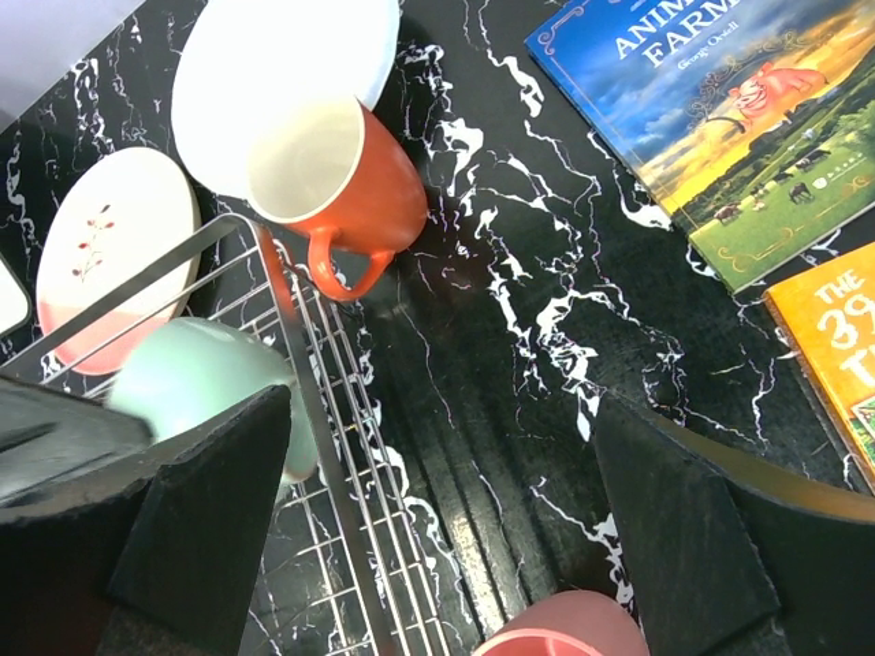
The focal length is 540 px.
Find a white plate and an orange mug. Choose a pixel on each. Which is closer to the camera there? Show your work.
White plate: pixel (256, 55), depth ~ 43.1 cm
Orange mug: pixel (330, 176), depth ~ 32.3 cm
Comparison: 32.3 < 43.1
Closer: orange mug
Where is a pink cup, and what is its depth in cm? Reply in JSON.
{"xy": [579, 622], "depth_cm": 21.3}
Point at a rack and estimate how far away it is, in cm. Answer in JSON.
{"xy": [342, 526], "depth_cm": 22.8}
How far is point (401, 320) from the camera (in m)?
0.362
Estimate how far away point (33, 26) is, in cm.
53.2
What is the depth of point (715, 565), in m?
0.081
